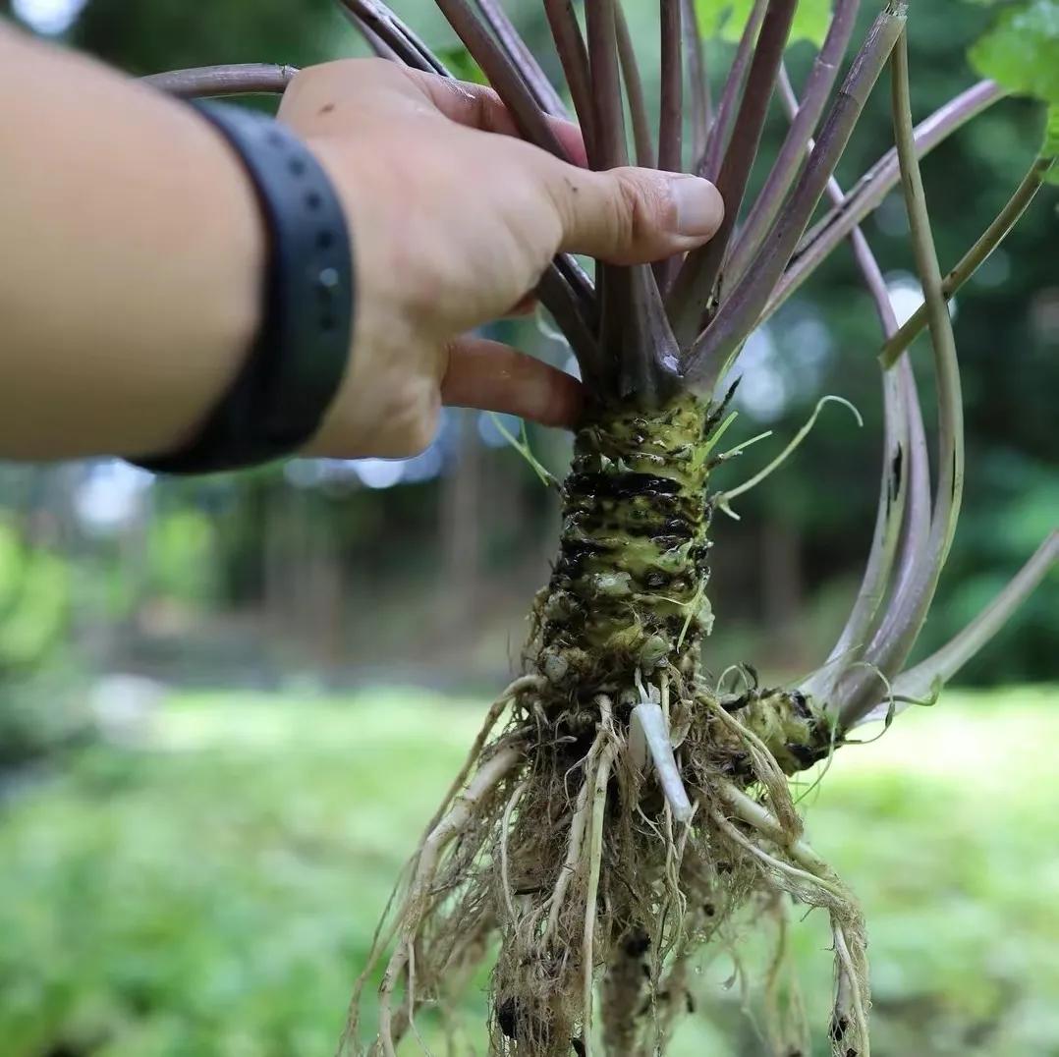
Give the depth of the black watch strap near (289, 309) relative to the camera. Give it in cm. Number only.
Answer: 27.4
